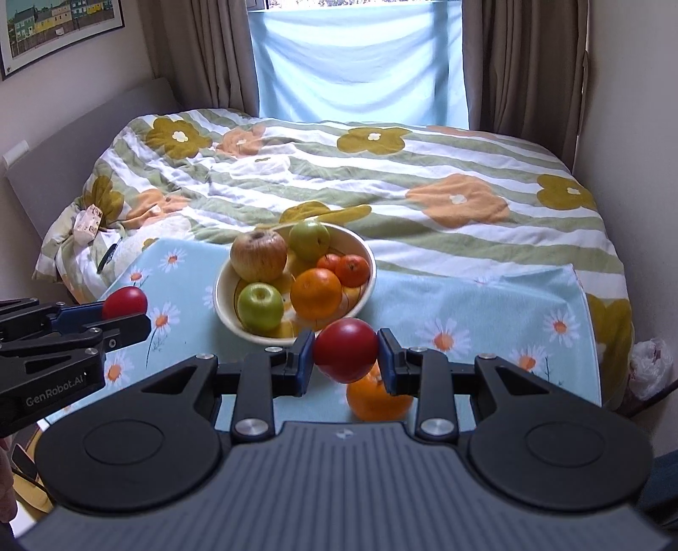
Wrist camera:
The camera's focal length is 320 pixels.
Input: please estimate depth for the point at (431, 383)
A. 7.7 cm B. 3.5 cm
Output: A
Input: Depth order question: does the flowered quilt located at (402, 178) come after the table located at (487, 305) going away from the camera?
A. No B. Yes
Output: B
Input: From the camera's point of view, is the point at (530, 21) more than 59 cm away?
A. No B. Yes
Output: B
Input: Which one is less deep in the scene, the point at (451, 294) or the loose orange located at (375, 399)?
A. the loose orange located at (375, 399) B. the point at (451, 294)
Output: A
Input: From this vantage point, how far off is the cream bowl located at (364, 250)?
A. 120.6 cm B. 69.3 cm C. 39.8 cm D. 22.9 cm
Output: C
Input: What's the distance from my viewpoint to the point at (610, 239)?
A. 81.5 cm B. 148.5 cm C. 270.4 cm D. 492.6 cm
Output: A
